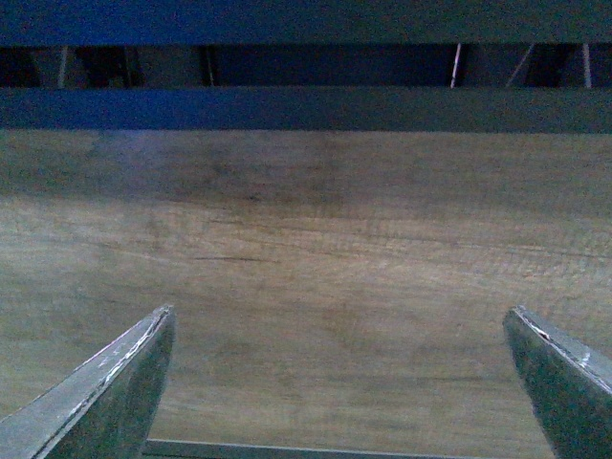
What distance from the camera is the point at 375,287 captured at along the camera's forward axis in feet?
1.01

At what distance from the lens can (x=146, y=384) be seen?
85 mm

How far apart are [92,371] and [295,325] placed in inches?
10.75

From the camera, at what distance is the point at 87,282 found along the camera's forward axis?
1.084ft

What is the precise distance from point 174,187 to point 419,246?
0.19 metres

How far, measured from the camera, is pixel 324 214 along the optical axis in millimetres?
279

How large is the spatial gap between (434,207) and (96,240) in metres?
0.27

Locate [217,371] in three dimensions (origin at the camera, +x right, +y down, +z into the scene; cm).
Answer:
(-8.8, 13.7, 37.9)

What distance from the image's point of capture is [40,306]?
13.76 inches

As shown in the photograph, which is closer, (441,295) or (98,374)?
(98,374)

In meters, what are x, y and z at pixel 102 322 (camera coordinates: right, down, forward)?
(-0.190, 0.083, 0.354)

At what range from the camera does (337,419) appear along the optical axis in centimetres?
40.6

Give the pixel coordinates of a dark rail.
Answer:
(306, 109)

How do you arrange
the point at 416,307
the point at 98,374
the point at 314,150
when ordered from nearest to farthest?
the point at 98,374
the point at 314,150
the point at 416,307

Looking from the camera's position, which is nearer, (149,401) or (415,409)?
(149,401)

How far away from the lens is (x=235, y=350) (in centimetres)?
36.1

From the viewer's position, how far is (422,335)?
0.33 m

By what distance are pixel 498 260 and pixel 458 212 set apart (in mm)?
55
